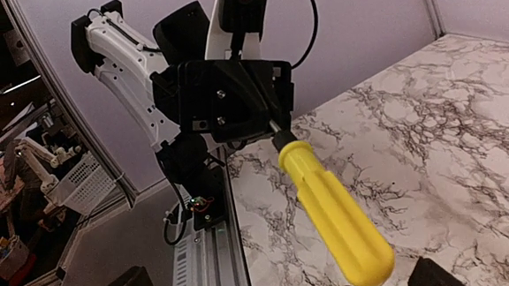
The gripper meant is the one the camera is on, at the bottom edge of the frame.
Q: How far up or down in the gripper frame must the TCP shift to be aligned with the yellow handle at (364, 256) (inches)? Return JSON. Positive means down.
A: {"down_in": -0.4}
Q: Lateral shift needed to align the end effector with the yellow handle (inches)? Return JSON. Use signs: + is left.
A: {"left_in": -1.1}
